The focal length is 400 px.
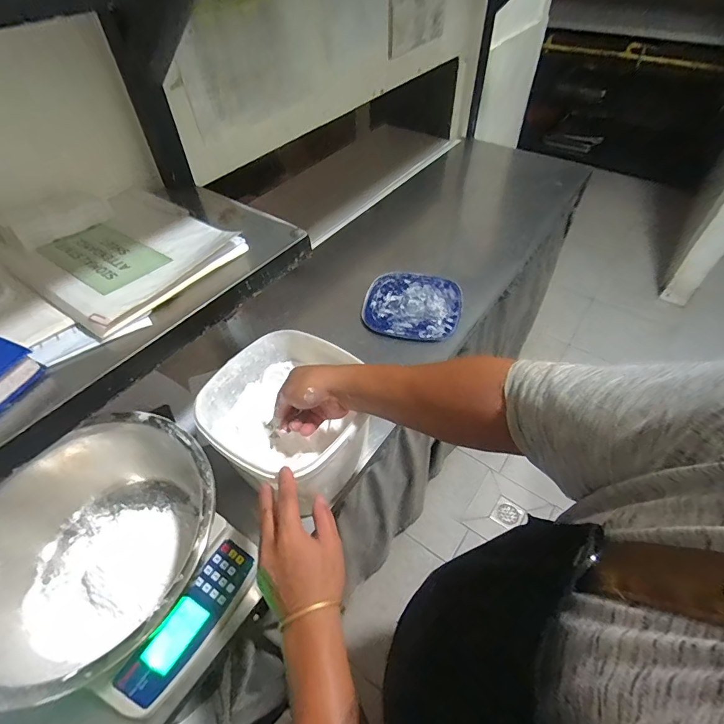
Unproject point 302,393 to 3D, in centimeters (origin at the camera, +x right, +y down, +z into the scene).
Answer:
(-7.6, 4.1, 51.2)

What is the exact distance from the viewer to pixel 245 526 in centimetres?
57.7

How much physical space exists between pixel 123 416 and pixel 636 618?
0.560 m

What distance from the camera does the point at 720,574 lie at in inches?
6.82

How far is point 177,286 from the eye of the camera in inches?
19.97

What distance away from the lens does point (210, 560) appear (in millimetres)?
533

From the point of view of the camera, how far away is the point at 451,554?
4.377ft

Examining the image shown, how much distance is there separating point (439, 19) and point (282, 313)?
0.978 metres

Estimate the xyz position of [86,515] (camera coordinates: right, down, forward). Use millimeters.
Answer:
(-386, 214, 558)

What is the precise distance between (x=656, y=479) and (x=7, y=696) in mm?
545

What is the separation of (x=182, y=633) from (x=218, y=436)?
24.5cm

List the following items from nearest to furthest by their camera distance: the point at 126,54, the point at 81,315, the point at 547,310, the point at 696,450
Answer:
the point at 696,450 < the point at 81,315 < the point at 126,54 < the point at 547,310

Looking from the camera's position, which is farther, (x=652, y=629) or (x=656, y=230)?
(x=656, y=230)

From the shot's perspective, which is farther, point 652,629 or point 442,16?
point 442,16

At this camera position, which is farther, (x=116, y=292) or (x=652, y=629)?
(x=116, y=292)

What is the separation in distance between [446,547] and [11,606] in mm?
1174

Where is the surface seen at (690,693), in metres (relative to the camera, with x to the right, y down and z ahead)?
(0.131, 0.132, 0.159)

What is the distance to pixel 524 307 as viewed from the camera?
4.496 ft

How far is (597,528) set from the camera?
23.6 centimetres

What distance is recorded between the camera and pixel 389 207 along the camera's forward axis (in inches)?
67.22

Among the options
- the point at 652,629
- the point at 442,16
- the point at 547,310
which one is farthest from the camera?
the point at 547,310

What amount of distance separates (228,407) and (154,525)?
186 mm

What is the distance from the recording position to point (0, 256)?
548 millimetres
